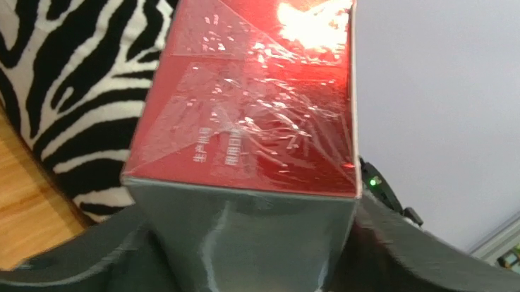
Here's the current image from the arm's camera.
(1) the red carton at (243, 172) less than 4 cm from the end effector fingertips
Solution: No
